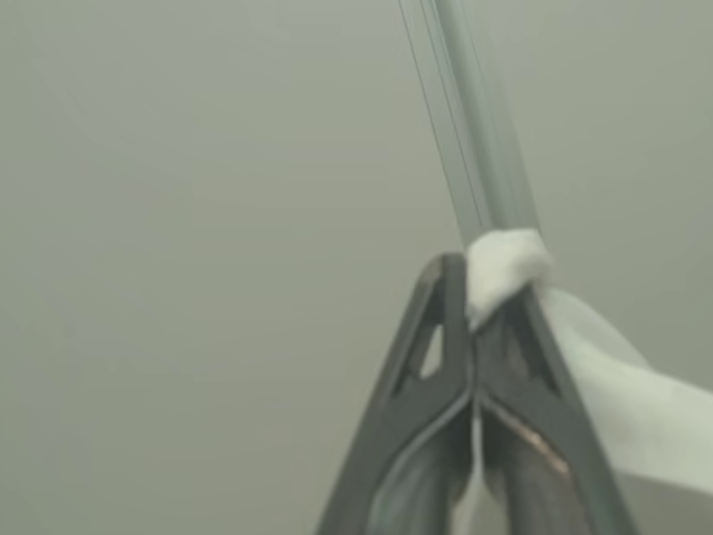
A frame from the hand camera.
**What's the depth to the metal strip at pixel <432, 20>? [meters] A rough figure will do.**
0.59 m

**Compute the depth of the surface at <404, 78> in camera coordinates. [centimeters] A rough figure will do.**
59 cm

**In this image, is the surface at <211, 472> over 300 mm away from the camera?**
yes

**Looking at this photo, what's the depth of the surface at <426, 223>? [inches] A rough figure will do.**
23 in

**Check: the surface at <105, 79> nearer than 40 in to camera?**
yes

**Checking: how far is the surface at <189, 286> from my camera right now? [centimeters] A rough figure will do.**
54 cm

